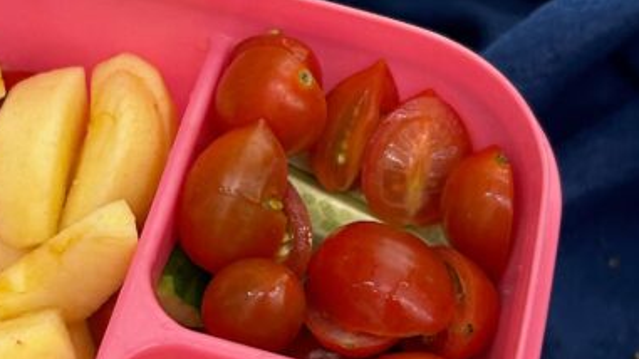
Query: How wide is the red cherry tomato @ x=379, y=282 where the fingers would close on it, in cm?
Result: 2.2 centimeters
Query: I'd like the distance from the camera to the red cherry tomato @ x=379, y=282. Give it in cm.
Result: 37.6 centimeters
